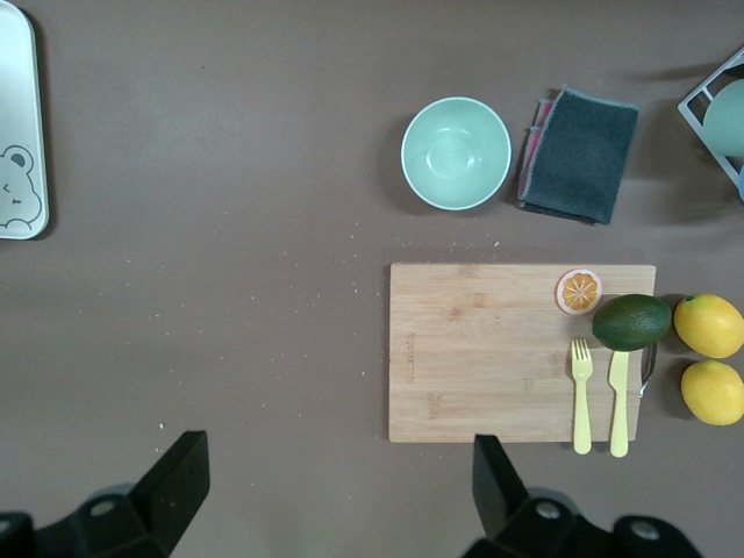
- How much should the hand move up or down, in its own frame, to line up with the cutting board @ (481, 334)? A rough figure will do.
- Down by 2 inches.
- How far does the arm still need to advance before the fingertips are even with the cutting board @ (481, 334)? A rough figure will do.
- 16 inches.
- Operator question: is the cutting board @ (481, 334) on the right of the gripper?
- Yes.
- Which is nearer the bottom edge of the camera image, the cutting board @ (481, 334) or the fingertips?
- The fingertips.
